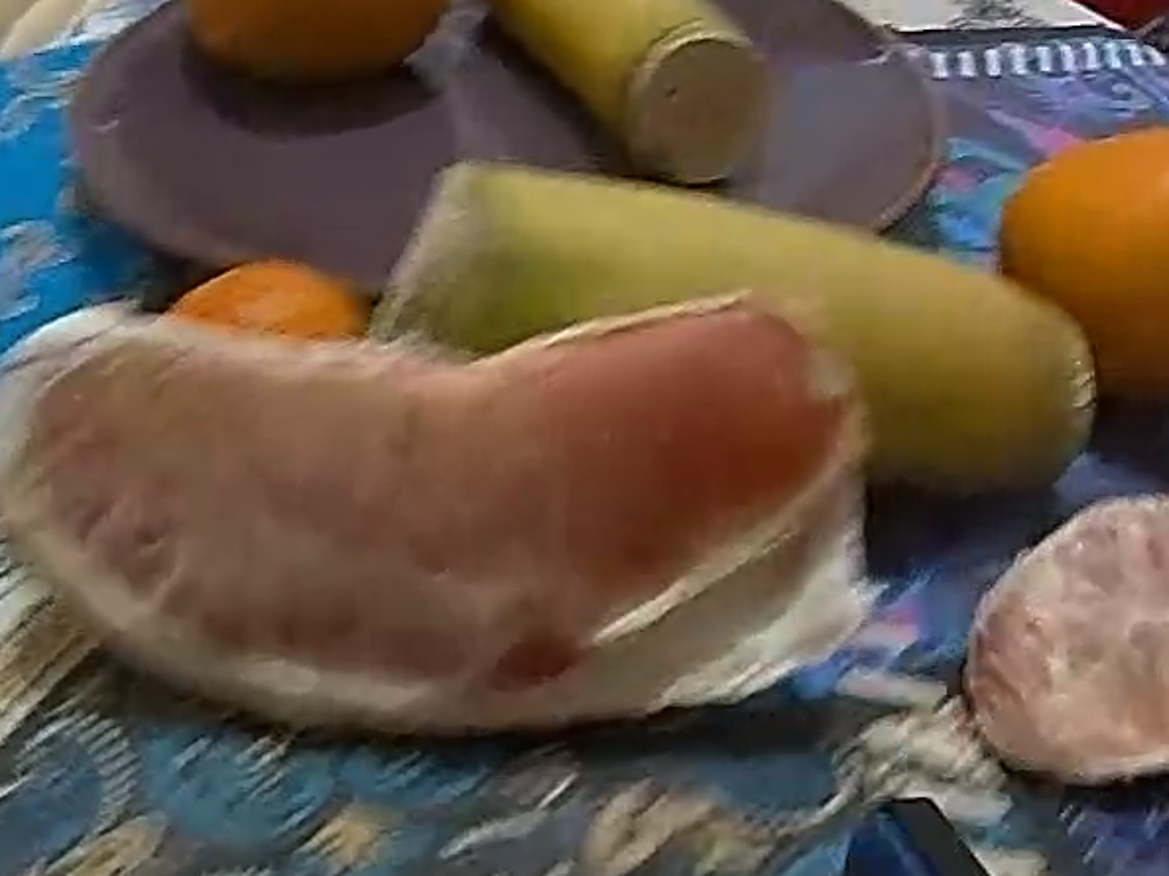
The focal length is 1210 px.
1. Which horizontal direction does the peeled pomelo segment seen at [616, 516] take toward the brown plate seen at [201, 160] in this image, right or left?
Left
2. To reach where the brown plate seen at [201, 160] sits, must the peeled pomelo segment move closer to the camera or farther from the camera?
Farther
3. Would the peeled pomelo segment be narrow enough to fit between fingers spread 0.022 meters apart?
No
